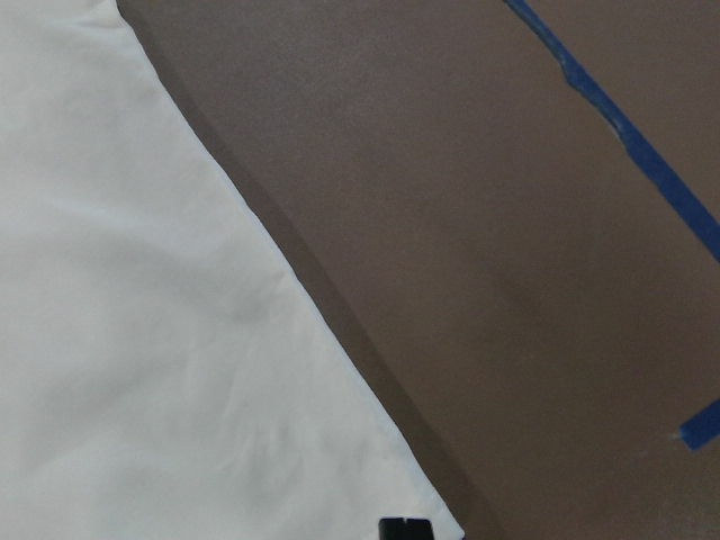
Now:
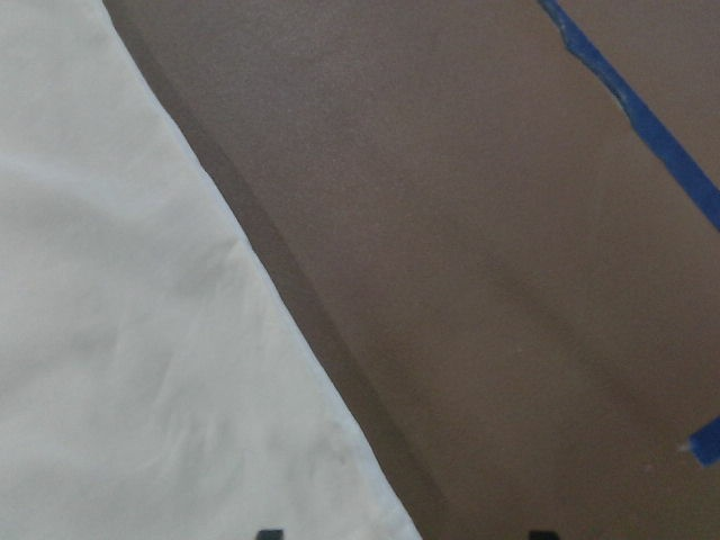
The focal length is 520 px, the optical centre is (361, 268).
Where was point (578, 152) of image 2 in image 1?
[579, 179]
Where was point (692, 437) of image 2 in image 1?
[682, 426]
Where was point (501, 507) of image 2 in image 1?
[520, 491]
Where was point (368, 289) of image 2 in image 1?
[399, 309]
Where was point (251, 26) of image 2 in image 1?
[281, 74]
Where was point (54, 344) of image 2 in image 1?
[135, 368]
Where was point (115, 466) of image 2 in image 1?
[195, 468]
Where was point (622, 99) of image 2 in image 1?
[618, 128]
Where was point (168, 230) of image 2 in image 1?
[223, 265]
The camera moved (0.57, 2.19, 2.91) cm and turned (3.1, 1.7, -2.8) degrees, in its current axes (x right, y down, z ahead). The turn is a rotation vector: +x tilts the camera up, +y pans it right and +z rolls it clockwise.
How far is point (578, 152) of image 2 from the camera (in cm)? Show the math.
Same point in image 1: (579, 179)
Lens distortion: small
With the camera's turn undone = (579, 179) rotated by (-3.1, -1.7, 2.8) degrees = (563, 219)
Parallax in y = 219 - 152 = 67 px
Pixels from centre = 219 - 268 = -49 px
Depth = (focal length * move down - pixels from centre * move ahead) / parallax = (520 * 2.19 - (-49) * 2.91) / 67 = (1138.8 - (-142.59)) / 67 = 1281.39 / 67 = 19.1 cm
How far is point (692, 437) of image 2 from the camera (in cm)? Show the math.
Same point in image 1: (682, 426)
Lens distortion: small
With the camera's turn undone = (682, 426) rotated by (-3.1, -1.7, 2.8) degrees = (658, 469)
Parallax in x = 658 - 692 = -34 px
Pixels from centre = 658 - 361 = 297 px
Depth = (focal length * move right - pixels from centre * move ahead) / parallax = (520 * 0.57 - 297 * 2.91) / (-34) = (296.4 - 864.27) / (-34) = -567.87 / (-34) = 16.7 cm
